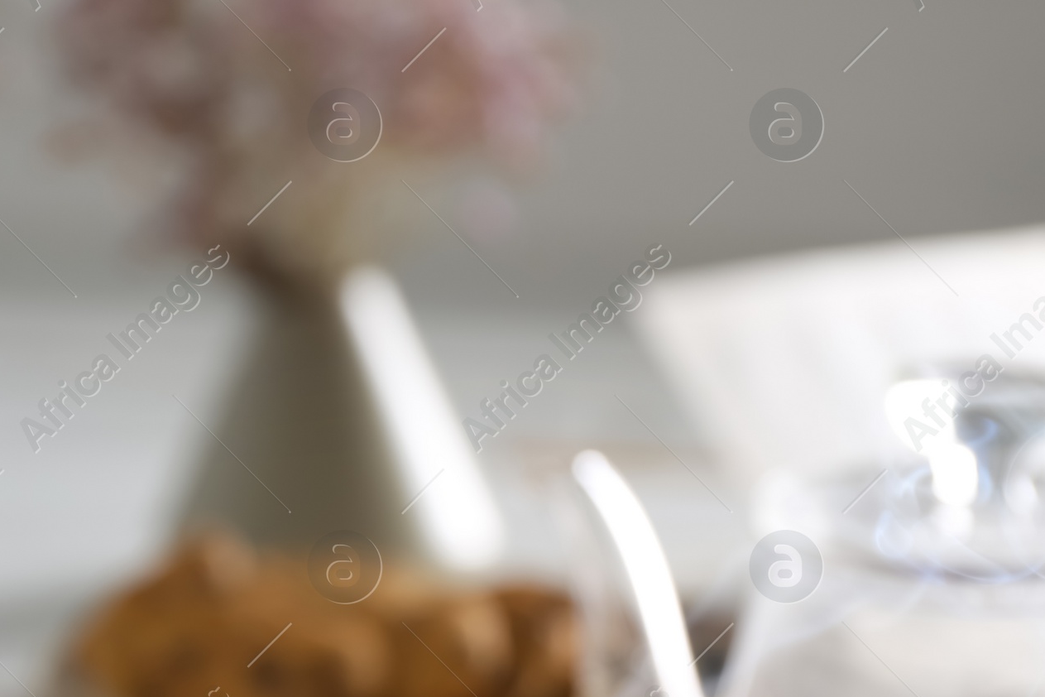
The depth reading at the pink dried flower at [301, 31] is 95cm.
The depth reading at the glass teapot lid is 65cm.
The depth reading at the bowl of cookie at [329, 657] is 85cm.
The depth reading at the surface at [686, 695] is 69cm.
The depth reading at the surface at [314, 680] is 85cm.
